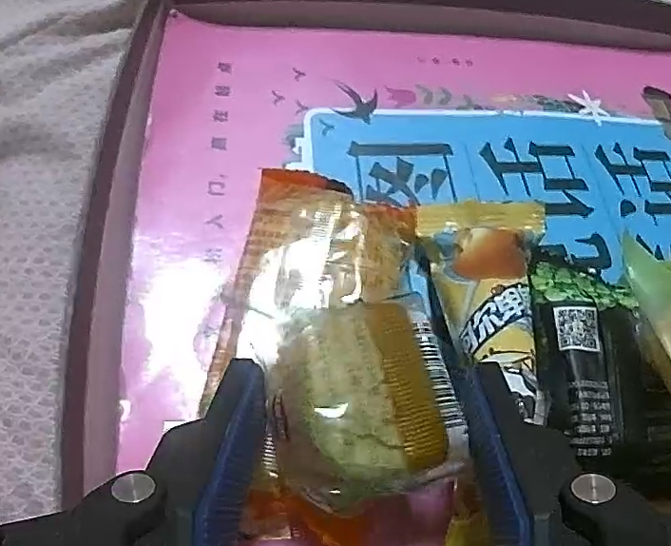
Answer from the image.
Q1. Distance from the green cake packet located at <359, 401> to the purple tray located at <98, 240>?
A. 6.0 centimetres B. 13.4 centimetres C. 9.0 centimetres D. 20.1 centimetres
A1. C.

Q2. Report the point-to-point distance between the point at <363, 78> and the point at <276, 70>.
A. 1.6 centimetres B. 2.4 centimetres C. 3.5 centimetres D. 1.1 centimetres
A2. C.

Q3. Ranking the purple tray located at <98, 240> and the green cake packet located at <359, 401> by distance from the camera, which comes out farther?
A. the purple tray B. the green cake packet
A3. A.

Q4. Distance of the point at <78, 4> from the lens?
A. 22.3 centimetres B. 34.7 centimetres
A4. A.

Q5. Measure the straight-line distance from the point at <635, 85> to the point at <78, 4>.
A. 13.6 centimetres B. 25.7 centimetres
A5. B.

